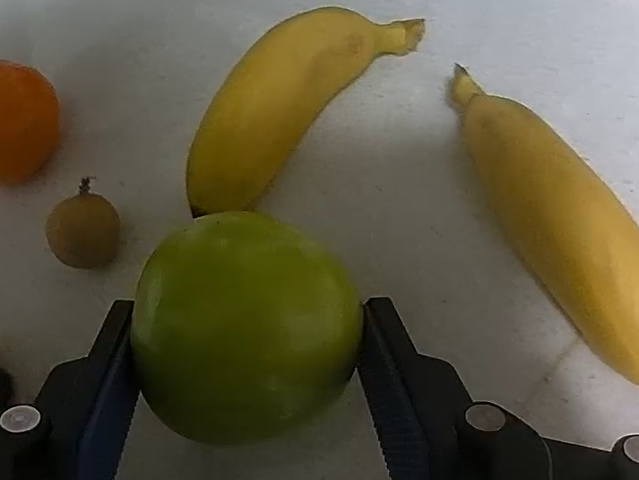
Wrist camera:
For a person facing the camera, which one is on their right, the green apple seen at [244, 317] or the yellow fruit seen at [563, 220]? The green apple.
So that the arms' paths don't cross, which object should the right-hand arm in the image handle, the yellow fruit seen at [563, 220] or the green apple seen at [244, 317]? The yellow fruit.
Suppose the photo is turned upside down. Does the yellow fruit seen at [563, 220] end up nearer the bottom than the orange seen at [0, 114]? No.
